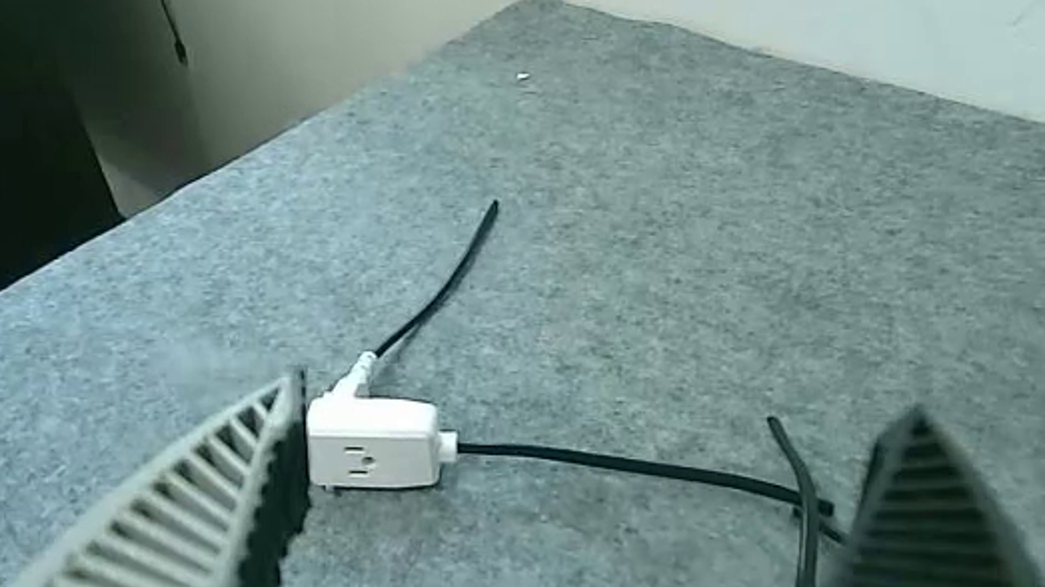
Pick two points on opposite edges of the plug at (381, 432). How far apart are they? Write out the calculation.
Real size ≈ 3.1 cm
Edge pixels: (378, 487), (383, 399)
Size in the image = sqrt((383 - 378)^2 + (487 - 399)^2) = 88 px
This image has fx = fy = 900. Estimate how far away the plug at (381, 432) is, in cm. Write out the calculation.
Distance = focal length * real size / size in the image = 900 * 3.1 / 88 = 31.7 cm
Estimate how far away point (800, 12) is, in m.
0.534
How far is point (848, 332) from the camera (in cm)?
36.6
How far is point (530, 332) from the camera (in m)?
0.394
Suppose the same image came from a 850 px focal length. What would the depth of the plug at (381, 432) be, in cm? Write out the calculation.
Distance = focal length * real size / size in the image = 850 * 3.1 / 88 = 29.9 cm
